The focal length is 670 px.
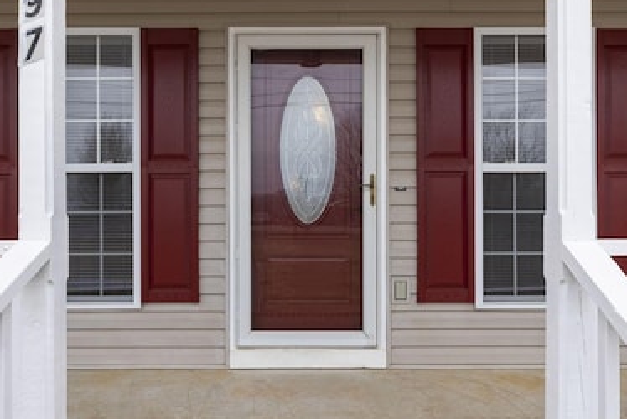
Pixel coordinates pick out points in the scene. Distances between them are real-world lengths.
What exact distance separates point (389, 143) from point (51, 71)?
7.71 feet

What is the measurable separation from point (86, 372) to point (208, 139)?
151 centimetres

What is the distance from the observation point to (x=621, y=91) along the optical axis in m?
3.91

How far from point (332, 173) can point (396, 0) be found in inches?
41.8

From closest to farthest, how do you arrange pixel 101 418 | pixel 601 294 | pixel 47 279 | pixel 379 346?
1. pixel 601 294
2. pixel 47 279
3. pixel 101 418
4. pixel 379 346

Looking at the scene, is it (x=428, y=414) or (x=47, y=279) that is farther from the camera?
(x=428, y=414)

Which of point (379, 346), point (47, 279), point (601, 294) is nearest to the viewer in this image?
point (601, 294)

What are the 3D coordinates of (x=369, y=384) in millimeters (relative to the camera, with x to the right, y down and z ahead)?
(298, 929, 3526)

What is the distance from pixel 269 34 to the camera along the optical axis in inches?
154

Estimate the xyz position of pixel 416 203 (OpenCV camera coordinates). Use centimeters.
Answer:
(60, -3, 390)

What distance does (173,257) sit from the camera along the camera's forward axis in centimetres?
390

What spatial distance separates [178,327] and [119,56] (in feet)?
5.32

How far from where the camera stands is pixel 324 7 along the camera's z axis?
12.8 feet

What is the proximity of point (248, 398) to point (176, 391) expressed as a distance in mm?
409

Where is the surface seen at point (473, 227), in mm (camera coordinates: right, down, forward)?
(932, 104, 3890)

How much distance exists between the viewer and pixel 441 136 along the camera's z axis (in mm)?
3894

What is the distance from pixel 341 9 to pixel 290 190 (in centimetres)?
108

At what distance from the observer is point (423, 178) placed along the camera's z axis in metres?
3.89

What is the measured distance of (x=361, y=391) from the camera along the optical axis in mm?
3396

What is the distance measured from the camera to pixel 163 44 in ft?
12.8

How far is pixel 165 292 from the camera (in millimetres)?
3890

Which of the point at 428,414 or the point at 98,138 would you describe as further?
the point at 98,138

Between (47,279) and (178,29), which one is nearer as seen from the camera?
(47,279)
